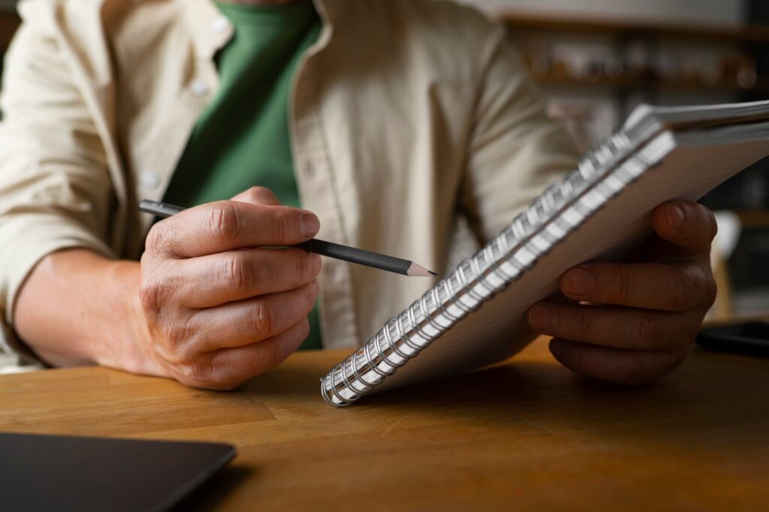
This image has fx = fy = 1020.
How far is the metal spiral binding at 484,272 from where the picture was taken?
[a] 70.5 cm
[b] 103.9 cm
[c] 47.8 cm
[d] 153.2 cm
c
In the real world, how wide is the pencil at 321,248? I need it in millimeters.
7 mm
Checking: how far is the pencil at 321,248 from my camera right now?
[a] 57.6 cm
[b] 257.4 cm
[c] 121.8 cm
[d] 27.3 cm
a
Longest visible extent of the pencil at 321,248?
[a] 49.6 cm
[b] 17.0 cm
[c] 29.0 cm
b
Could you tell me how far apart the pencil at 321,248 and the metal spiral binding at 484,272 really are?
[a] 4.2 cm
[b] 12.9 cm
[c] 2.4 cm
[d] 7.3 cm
b
